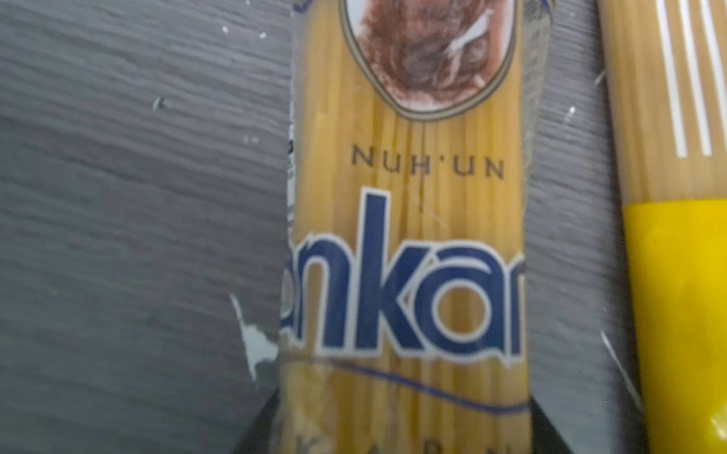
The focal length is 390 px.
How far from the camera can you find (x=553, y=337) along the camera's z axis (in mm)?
110

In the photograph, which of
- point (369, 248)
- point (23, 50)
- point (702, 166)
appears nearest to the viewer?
point (369, 248)

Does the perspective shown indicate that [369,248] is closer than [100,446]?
Yes

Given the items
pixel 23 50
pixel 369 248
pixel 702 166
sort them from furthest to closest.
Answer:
pixel 23 50, pixel 702 166, pixel 369 248

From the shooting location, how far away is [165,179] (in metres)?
0.112

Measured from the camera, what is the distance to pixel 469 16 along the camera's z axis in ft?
0.216

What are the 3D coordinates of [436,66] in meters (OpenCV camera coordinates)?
(0.013, -0.027, 0.065)

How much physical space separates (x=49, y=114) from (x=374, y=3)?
10.0 cm

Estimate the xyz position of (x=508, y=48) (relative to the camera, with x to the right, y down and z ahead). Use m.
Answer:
(0.027, -0.031, 0.067)

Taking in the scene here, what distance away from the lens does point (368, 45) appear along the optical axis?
0.066 m

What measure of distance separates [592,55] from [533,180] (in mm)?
45

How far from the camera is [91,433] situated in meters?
0.109

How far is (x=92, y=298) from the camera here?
0.362 feet

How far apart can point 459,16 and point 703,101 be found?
7.6 centimetres

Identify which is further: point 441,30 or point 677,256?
point 677,256

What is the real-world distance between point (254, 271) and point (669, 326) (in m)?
0.109

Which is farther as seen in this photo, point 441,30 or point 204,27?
point 204,27

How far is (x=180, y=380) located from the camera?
110mm

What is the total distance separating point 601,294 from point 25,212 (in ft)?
0.525

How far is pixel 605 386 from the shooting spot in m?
0.109

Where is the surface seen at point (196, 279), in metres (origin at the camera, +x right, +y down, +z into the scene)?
(-0.044, 0.012, 0.111)

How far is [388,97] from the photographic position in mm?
65
